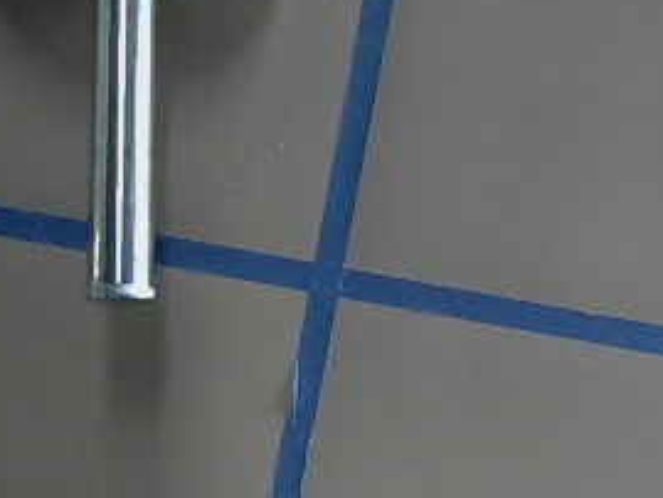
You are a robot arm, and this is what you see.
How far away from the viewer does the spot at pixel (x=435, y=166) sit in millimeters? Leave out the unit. 381
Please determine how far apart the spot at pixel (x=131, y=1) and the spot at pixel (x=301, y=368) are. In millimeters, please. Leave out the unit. 126
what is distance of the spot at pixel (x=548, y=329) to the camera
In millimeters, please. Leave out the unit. 377
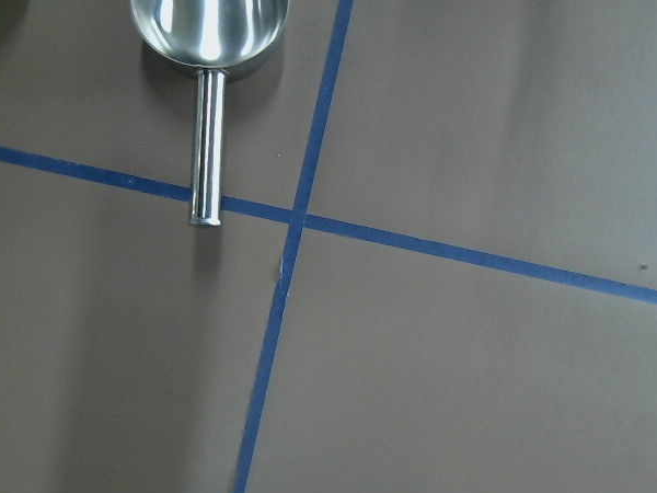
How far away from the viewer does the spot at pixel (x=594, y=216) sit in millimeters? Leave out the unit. 373
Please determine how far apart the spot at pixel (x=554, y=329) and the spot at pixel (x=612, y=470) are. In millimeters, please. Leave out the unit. 116
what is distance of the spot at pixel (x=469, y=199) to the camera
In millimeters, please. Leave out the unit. 366
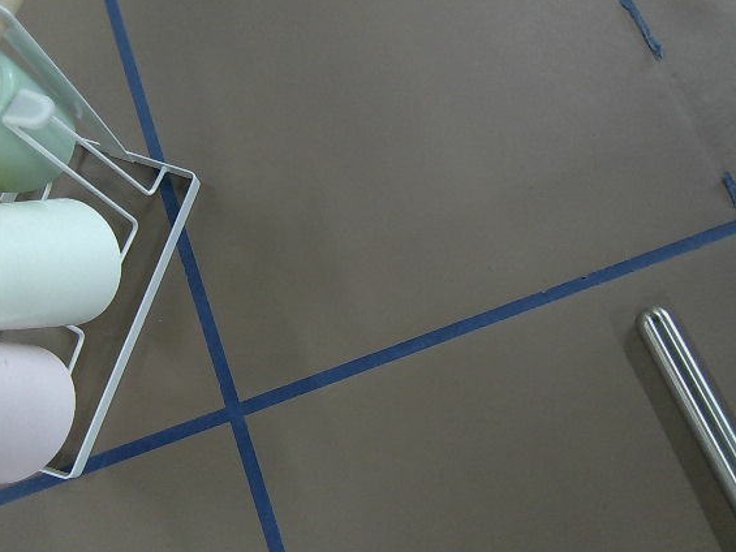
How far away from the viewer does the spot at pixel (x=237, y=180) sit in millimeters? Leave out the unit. 459
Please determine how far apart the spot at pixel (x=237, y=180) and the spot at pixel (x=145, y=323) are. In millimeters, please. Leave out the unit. 125
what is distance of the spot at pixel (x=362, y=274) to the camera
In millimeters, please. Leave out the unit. 441
